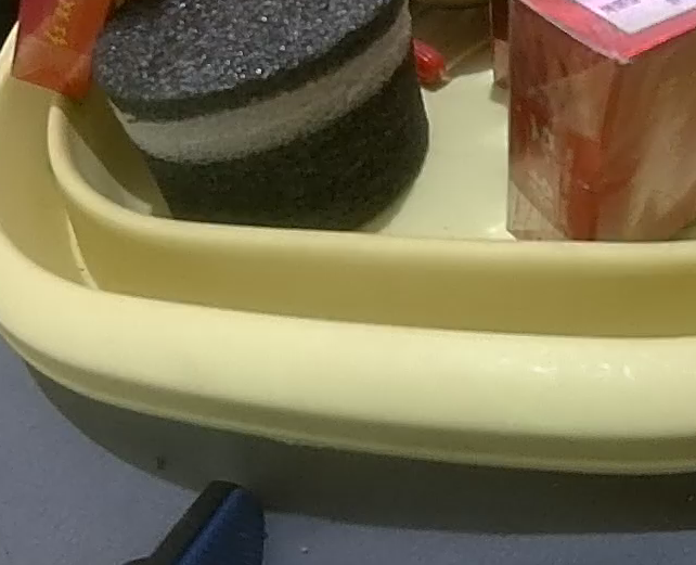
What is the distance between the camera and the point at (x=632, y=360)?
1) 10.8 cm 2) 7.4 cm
2

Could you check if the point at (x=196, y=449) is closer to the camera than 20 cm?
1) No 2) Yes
2

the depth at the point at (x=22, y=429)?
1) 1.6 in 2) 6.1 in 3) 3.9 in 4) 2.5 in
2

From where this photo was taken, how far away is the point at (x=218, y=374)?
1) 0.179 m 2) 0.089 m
2

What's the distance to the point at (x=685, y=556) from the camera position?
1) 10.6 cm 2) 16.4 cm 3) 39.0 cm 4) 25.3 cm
1

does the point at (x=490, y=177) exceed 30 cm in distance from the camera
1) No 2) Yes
1

